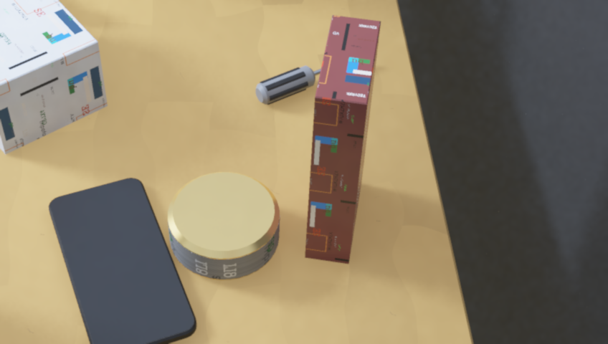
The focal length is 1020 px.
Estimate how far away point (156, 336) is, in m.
0.731
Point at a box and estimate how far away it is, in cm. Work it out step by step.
Location: (340, 136)
Endpoints: (313, 136), (365, 142)
Apparent size = sqrt((365 - 313)^2 + (142 - 136)^2) = 52 px
Physical size ≈ 3.6 cm
Distance = focal length * physical size / apparent size = 1020 * 3.6 / 52 = 70.6 cm
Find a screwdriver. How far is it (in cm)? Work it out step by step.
Location: (285, 84)
Endpoints: (284, 72), (293, 94)
Apparent size = sqrt((293 - 284)^2 + (94 - 72)^2) = 24 px
Physical size ≈ 2.0 cm
Distance = focal length * physical size / apparent size = 1020 * 2.0 / 24 = 85.0 cm
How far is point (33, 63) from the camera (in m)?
0.817
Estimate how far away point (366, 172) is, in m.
0.854
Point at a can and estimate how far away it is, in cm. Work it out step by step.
Location: (224, 226)
Endpoints: (168, 226), (279, 226)
Apparent size = 279 - 168 = 111 px
Physical size ≈ 8.3 cm
Distance = focal length * physical size / apparent size = 1020 * 8.3 / 111 = 76.3 cm
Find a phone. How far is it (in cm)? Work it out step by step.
Location: (121, 266)
Endpoints: (71, 283), (169, 252)
Apparent size = sqrt((169 - 71)^2 + (283 - 252)^2) = 103 px
Physical size ≈ 7.6 cm
Distance = focal length * physical size / apparent size = 1020 * 7.6 / 103 = 75.3 cm
